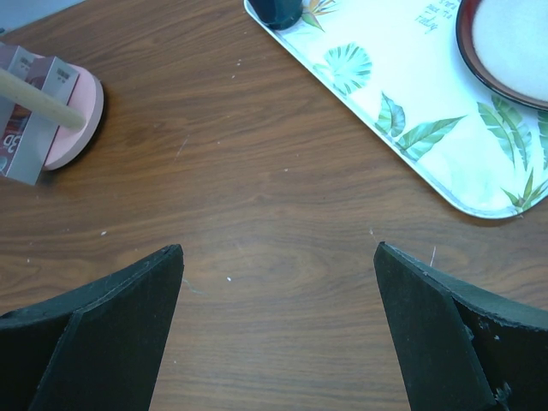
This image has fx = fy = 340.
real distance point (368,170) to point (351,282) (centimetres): 11.6
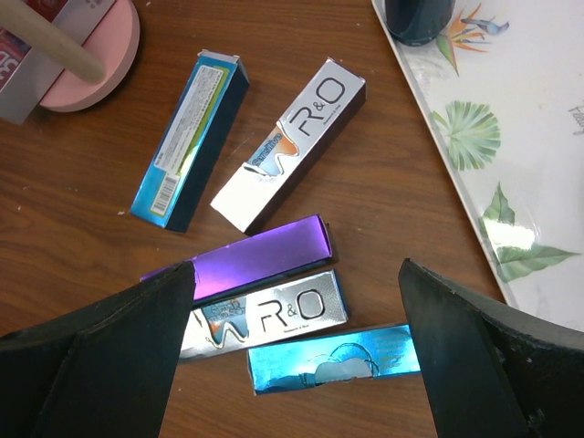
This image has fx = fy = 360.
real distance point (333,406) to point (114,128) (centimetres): 40.4
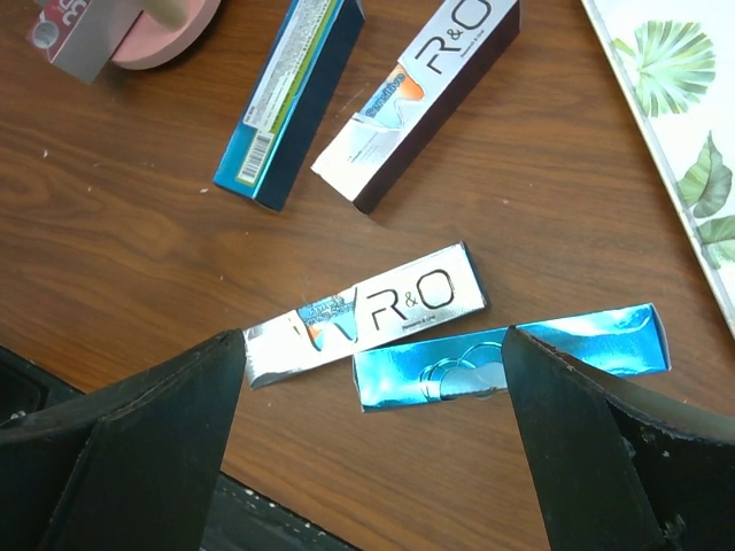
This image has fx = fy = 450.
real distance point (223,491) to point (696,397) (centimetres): 36.1
